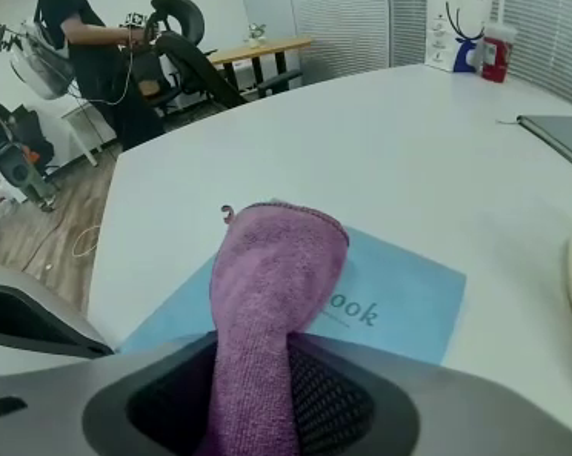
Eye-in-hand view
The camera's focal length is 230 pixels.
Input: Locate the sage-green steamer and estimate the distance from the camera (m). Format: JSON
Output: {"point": null, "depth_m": null}
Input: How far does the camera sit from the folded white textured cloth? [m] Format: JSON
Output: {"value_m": null}
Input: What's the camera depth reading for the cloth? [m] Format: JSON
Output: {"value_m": 0.099}
